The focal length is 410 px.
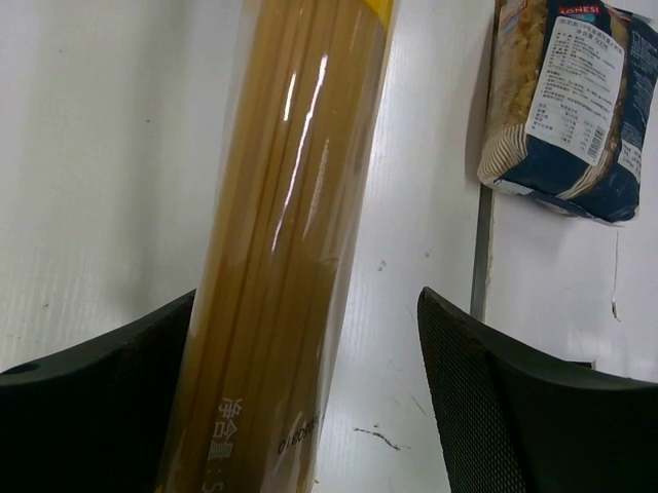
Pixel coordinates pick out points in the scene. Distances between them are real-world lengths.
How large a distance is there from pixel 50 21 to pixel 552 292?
16.36 inches

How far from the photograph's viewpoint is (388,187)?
1.007 feet

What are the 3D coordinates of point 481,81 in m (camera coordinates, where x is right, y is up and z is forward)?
(0.132, 0.146, 0.346)

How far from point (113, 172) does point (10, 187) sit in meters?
0.05

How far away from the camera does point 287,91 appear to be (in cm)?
8.4

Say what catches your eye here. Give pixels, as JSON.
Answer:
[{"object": "pack", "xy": [283, 256]}]

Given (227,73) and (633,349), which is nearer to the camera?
(227,73)

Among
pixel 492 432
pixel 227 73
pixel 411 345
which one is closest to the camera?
pixel 492 432

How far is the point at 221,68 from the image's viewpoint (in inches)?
10.57

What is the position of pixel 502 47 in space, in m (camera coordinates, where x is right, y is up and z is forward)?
(0.138, 0.161, 0.318)

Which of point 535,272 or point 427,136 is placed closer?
point 427,136

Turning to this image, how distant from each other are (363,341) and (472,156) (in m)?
0.18

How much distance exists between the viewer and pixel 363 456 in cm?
28.6

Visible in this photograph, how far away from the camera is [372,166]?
30.3 cm

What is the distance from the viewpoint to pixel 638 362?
15.27 inches

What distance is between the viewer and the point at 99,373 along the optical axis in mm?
80

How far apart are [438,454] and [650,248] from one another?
0.30 m

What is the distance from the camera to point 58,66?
0.773 ft
